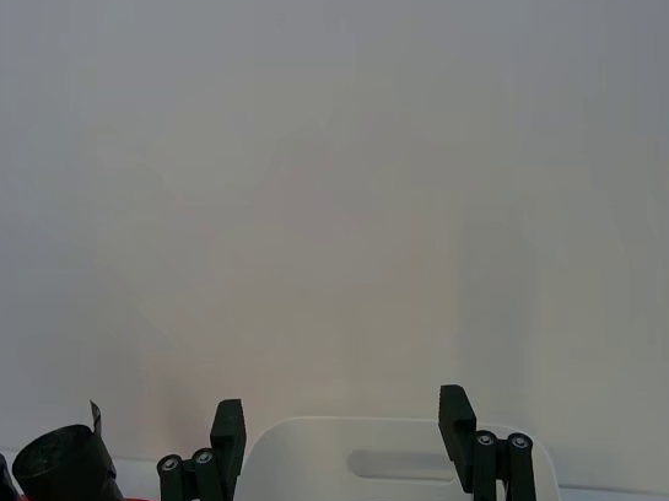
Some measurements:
(1) Estimate how far from the lens the surface at column 49, row 160 is. Use inches. A rough figure will do.
Solution: 14
(2) How far does the camera sit from the surface at column 624, row 486? Use inches. A rough figure will do.
Solution: 15
(3) What's the distance to the white box at column 408, row 451 from the camera position? Use inches. A rough figure will do.
Solution: 14
(4) Work out how far the surface at column 534, row 74 is from the camera's viewpoint. Use inches. A rough figure will do.
Solution: 10
(5) In terms of distance from the camera, by what margin does the surface at column 568, row 404 exceed the surface at column 305, row 3? Use inches. A rough figure will do.
Solution: 4
(6) How far do you reckon the white box at column 408, row 451 is from the surface at column 307, row 479? Use inches. A rough figure will do.
Solution: 3
